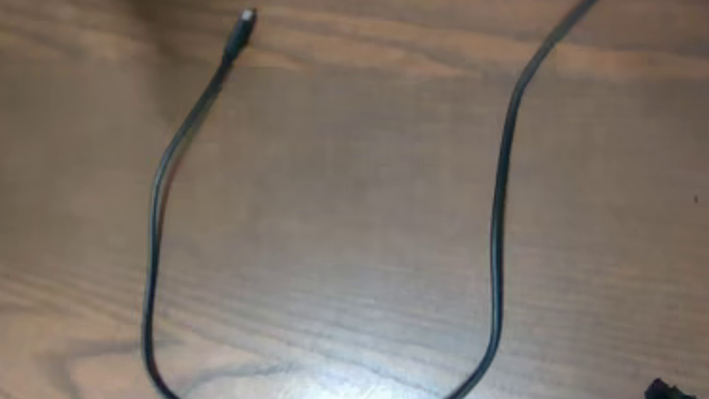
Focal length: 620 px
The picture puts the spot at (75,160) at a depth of 421 mm.
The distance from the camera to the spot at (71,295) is 415 mm.
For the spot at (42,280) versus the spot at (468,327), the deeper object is the spot at (42,280).
